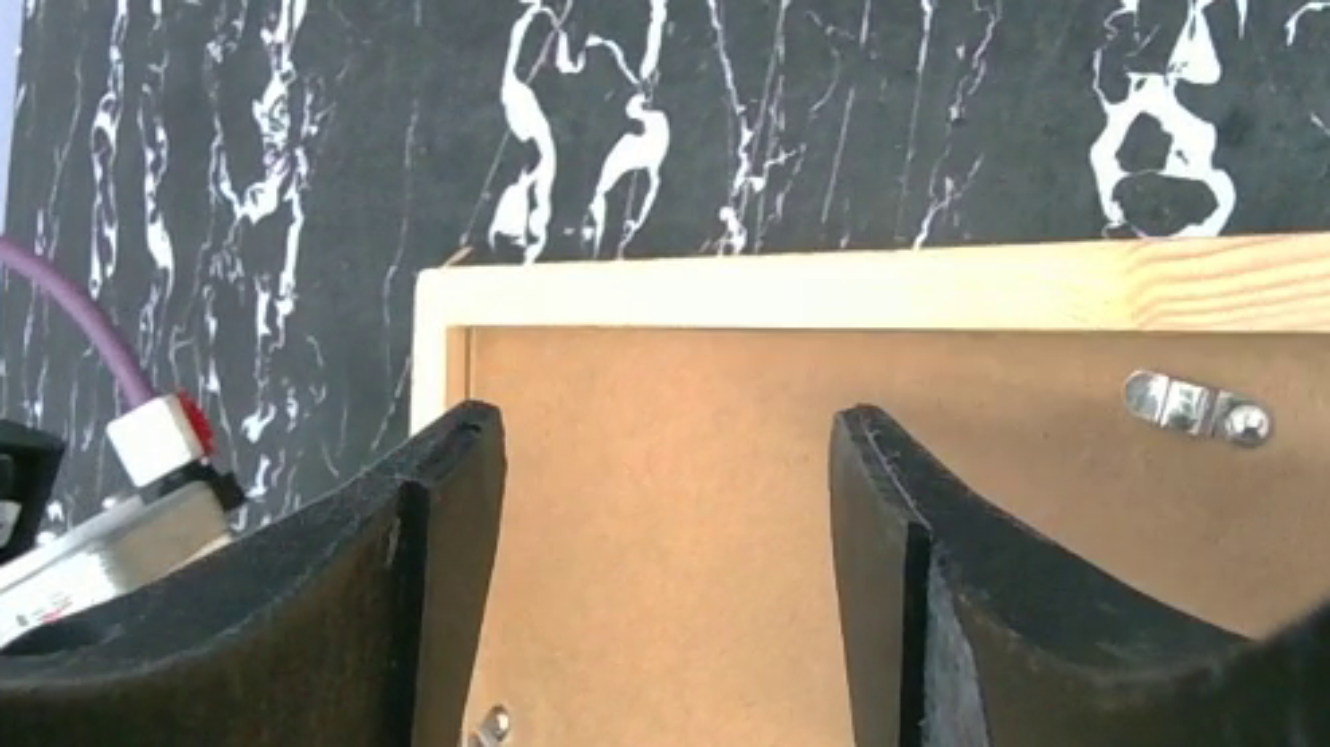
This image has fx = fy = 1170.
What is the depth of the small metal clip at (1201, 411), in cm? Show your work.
Actual size: about 2.2 cm
Endpoints: (1127, 391), (1270, 430)
Apparent size = sqrt((1270 - 1127)^2 + (430 - 391)^2) = 148 px
Depth = focal length * actual size / apparent size = 1170 * 2.2 / 148 = 17.4 cm
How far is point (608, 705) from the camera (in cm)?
26.9
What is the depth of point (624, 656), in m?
0.266
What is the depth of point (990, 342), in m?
0.210
